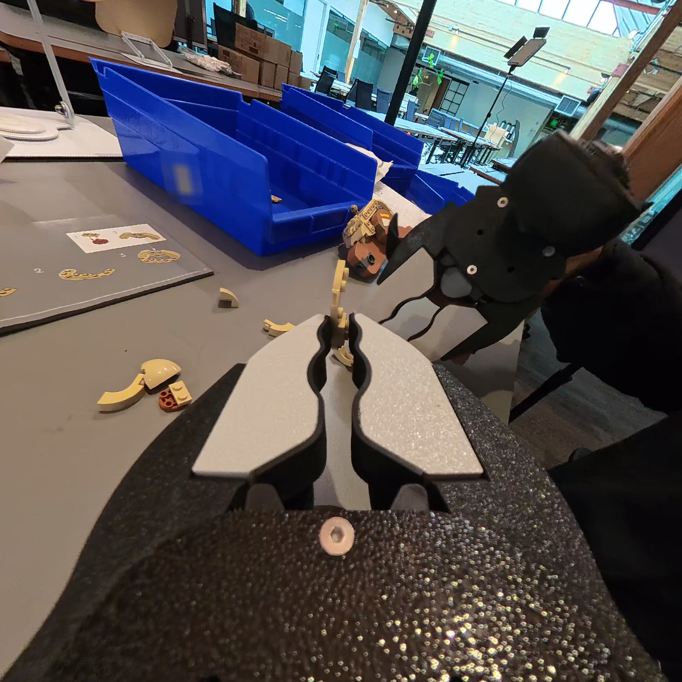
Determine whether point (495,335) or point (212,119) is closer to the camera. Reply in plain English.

It looks like point (495,335) is nearer.

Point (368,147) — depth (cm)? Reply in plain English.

It's about 55.4 centimetres away.

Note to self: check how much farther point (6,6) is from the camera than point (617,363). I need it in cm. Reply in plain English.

Just about 110.5 centimetres.

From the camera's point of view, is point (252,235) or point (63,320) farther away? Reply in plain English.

Point (252,235) lies farther out.

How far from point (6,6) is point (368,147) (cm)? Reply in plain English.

Best guess: 218.4 centimetres.

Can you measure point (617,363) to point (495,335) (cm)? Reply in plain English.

They're about 15.1 centimetres apart.

